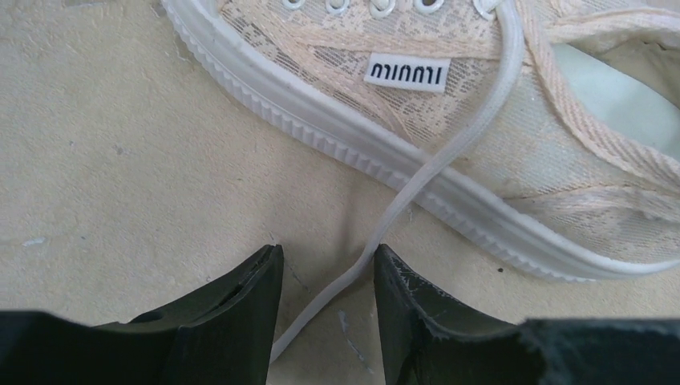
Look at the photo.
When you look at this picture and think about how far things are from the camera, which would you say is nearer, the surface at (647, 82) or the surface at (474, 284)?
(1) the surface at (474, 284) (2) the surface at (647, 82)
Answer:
(2) the surface at (647, 82)
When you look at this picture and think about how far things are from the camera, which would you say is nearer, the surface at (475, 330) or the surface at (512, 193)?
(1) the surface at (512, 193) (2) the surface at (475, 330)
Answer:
(2) the surface at (475, 330)
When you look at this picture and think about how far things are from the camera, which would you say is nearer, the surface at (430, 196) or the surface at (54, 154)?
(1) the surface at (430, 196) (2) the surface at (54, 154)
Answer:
(1) the surface at (430, 196)
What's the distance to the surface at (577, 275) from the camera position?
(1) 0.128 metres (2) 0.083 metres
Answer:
(1) 0.128 metres
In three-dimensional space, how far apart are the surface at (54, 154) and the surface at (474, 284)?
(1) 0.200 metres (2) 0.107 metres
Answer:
(1) 0.200 metres
